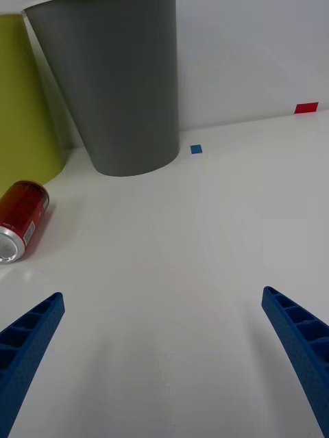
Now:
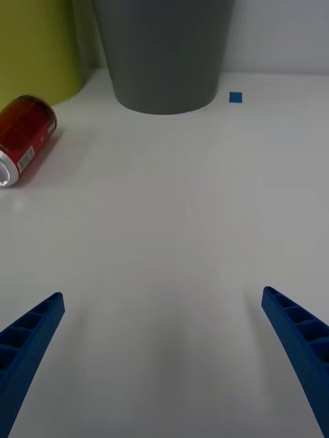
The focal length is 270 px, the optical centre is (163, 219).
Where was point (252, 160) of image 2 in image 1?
[222, 195]
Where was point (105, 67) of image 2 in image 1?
[81, 146]
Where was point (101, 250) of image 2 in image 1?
[111, 295]
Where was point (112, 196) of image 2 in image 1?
[110, 248]
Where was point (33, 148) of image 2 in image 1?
[33, 222]
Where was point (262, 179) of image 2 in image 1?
[234, 208]
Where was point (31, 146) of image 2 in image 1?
[32, 221]
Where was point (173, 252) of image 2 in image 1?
[173, 283]
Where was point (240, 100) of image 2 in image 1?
[200, 151]
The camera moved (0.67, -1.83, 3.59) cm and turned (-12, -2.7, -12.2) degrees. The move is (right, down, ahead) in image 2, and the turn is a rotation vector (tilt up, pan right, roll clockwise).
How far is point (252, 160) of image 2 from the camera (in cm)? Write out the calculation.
Match in image 1: (222, 195)
Lens distortion: small
With the camera's turn undone = (222, 195) rotated by (12, 2.7, 12.2) degrees = (248, 151)
Parallax in y = 151 - 160 = -9 px, too small to triangulate
Depth: about 29.7 cm
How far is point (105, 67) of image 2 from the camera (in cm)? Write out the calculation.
Match in image 1: (81, 146)
Lens distortion: small
With the camera's turn undone = (81, 146) rotated by (12, 2.7, 12.2) degrees = (113, 66)
Parallax in x = 113 - 105 = 8 px, too small to triangulate
Depth: about 49.6 cm
